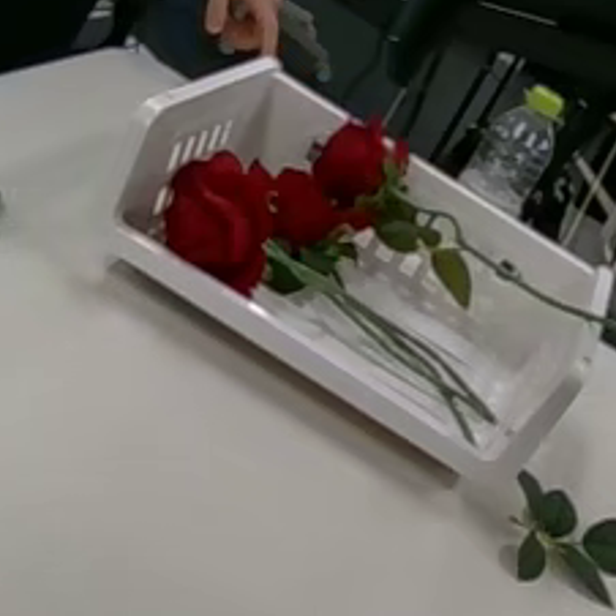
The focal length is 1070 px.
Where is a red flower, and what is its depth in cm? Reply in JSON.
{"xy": [350, 167], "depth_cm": 88.5}
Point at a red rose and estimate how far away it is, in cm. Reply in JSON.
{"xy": [219, 213], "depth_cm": 77.3}
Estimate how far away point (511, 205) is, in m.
1.018
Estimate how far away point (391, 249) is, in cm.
93.5
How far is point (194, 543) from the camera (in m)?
0.615
